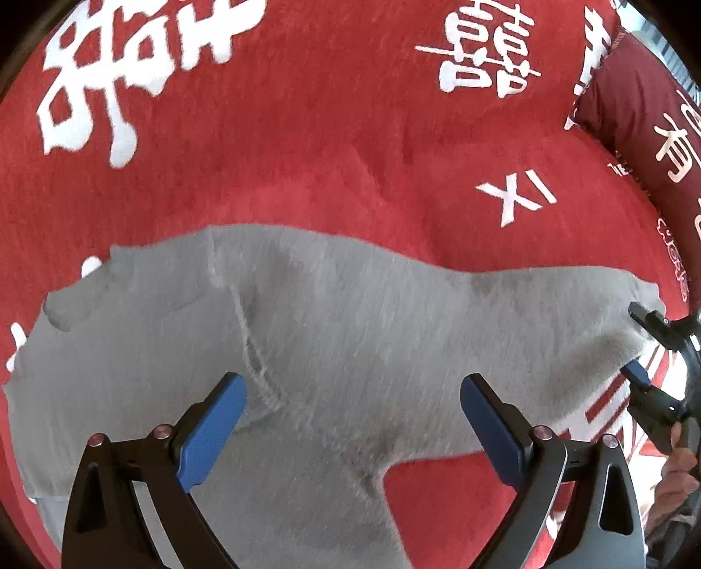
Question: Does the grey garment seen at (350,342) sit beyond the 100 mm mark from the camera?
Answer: yes

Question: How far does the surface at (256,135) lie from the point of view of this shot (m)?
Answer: 0.192 m

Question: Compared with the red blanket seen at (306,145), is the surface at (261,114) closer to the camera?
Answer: yes

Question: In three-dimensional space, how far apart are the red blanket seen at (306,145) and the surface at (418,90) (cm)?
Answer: 13.6 cm

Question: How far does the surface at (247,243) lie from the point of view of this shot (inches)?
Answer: 7.2 in

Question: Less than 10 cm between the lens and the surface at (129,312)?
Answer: no

